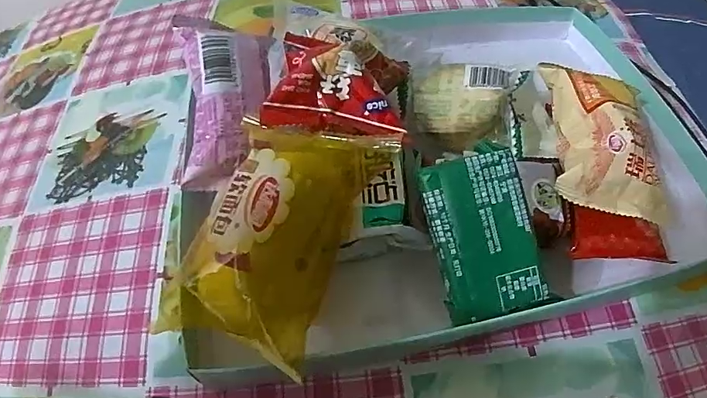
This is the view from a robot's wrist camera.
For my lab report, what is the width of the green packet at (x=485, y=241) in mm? ~43 millimetres.
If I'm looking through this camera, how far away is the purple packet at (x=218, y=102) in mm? ~222 millimetres.
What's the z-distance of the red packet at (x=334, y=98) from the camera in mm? ~221 millimetres.
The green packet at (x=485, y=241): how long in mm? ~70 millimetres.
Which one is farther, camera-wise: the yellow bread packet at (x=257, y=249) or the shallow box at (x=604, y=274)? The shallow box.
